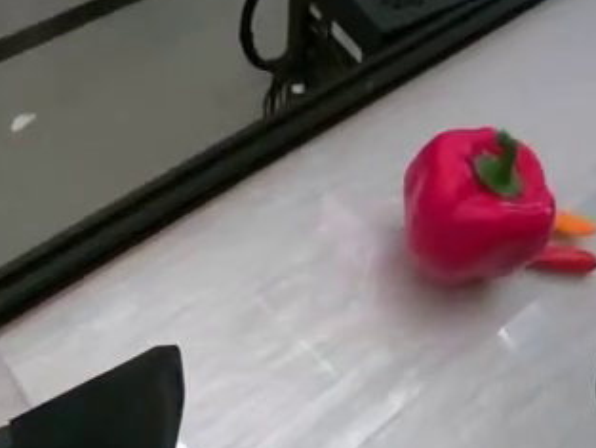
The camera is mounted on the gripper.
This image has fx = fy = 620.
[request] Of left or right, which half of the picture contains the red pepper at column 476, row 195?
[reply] right
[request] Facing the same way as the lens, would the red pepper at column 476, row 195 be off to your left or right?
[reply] right
